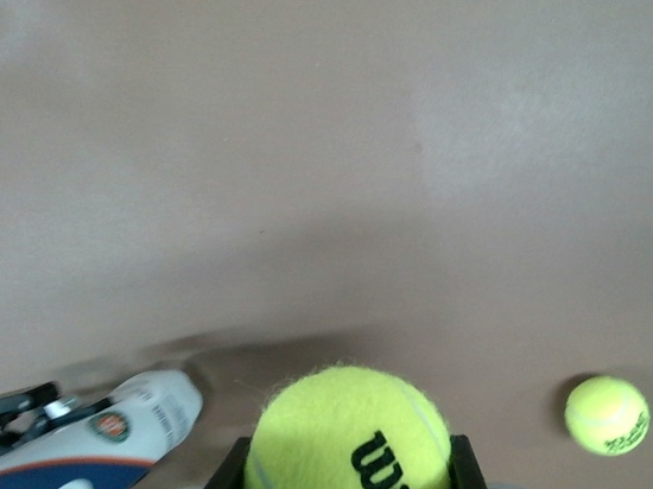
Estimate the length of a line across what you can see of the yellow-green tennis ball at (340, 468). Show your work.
True span ≈ 5.8 cm
Endpoints: (246, 468), (447, 468)
Apparent span = 447 − 246 = 201 px
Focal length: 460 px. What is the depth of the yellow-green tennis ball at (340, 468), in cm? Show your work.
Depth = focal length × true span ÷ apparent span = 460 × 5.8 ÷ 201 = 13.3 cm
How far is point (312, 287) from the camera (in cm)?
43.9
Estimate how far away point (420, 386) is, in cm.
45.5
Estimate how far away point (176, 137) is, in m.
0.41
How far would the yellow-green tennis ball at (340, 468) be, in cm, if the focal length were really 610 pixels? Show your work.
Depth = focal length × true span ÷ apparent span = 610 × 5.8 ÷ 201 = 17.6 cm
